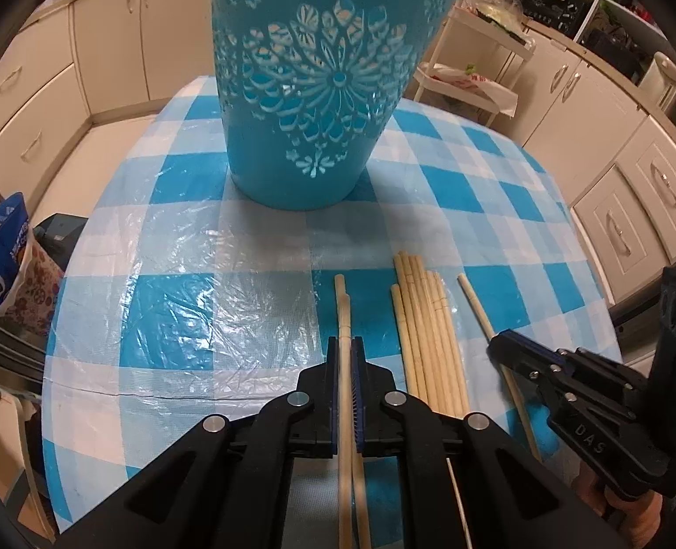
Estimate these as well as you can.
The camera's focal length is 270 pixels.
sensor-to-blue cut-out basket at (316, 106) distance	10 cm.
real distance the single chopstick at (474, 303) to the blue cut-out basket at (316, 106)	16 cm.
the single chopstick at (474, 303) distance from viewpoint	17 cm.
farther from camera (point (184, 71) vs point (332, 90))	Point (184, 71).
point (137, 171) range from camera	16 cm.
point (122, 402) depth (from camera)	10 cm.
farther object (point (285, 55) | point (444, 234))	Point (444, 234).
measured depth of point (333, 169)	15 cm.
